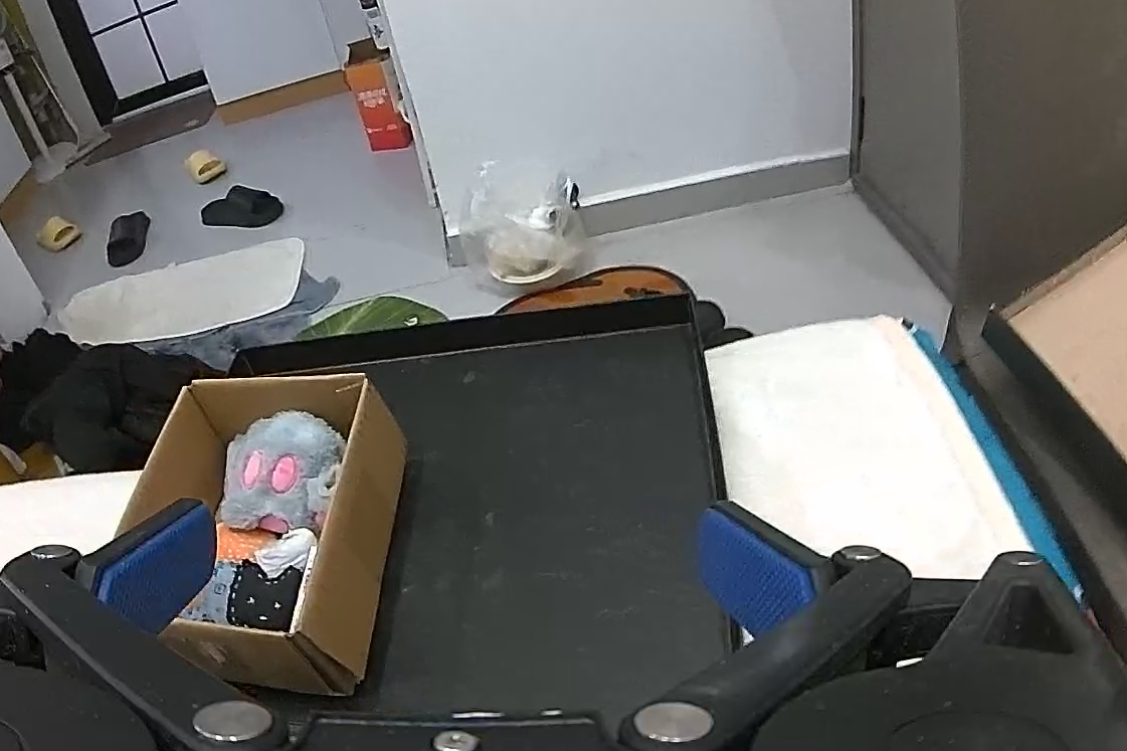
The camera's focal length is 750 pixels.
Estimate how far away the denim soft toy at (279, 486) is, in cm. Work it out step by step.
Actual size ≈ 8.4 cm
Opposite edges: (273, 532), (291, 410)
Apparent size = √((291 - 273)² + (532 - 410)²) = 123 px
Depth = focal length × actual size / apparent size = 750 × 8.4 / 123 = 51.2 cm
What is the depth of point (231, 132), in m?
2.433
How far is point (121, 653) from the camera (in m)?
0.065
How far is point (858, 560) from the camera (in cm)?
8.6
